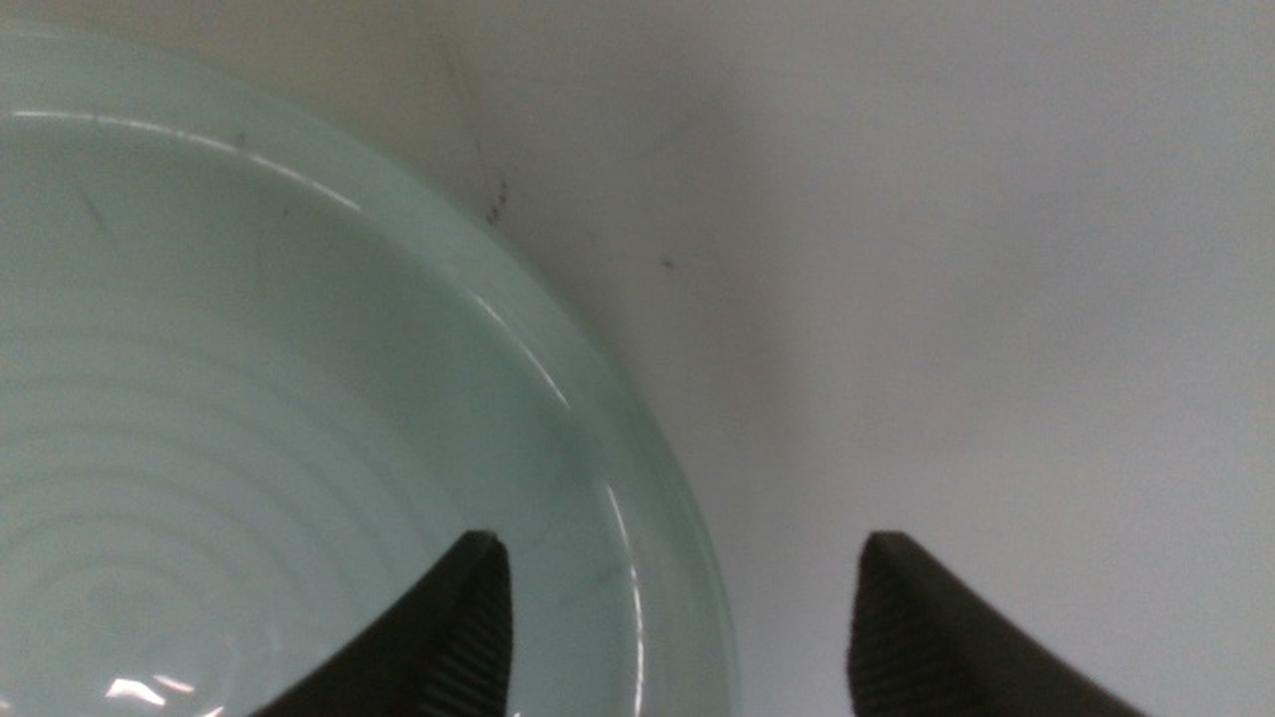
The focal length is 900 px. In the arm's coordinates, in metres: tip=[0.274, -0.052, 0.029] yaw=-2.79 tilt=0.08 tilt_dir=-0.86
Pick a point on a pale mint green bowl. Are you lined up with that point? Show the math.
Pale mint green bowl: pixel (311, 391)
Where the gripper would land: (685, 539)
Error right in the image ~ -0.054 m
Error up in the image ~ 0.022 m
Image right, in the arm's axes = (cos(yaw), sin(yaw)) = (cos(-2.79), sin(-2.79)) = (-0.939, -0.344)
Image up, in the arm's axes = (-sin(yaw), cos(yaw)) = (0.344, -0.939)
Move = error right * image right + error up * image up = -0.054 * (-0.939, -0.344) + 0.022 * (0.344, -0.939) = (0.058, -0.002) m
New position = tip + move = (0.274, -0.052) + (0.058, -0.002) = (0.332, -0.054) m
Length of the move = sqrt(0.058**2 + (-0.002)**2) = 0.058 m
Lined up (within 0.02 m)? 0.058 >= 0.02, so no
